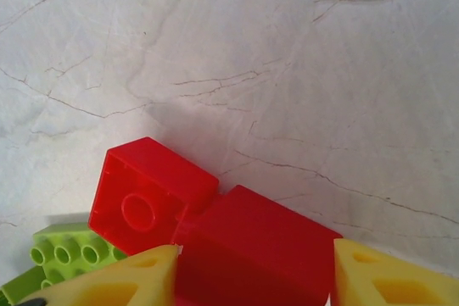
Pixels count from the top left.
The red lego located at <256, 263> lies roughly 0.011 meters from the fingertips.
